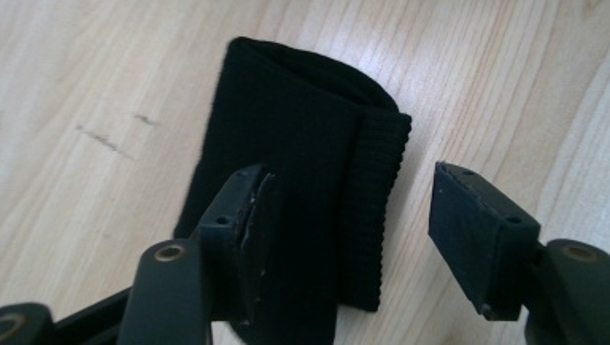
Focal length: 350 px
Relative to pixel (x=501, y=129), how far back does pixel (x=73, y=127) sit?
About 55 millimeters.
What's the 3D distance pixel (x=237, y=107) to the black folded cloth at (x=296, y=170)?
About 33 millimeters.
what is distance of the black folded cloth at (x=296, y=170) to the camera
About 122 millimeters.
Give me the depth of pixel (x=237, y=107).
About 129 millimeters.
